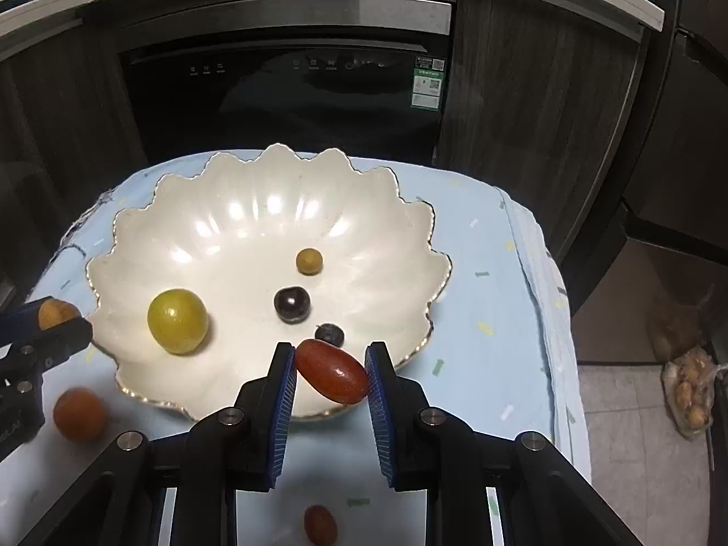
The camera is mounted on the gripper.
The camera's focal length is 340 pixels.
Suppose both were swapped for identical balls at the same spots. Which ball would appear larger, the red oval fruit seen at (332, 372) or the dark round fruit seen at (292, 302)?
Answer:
the red oval fruit
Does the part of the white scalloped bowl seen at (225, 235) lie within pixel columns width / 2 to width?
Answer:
no
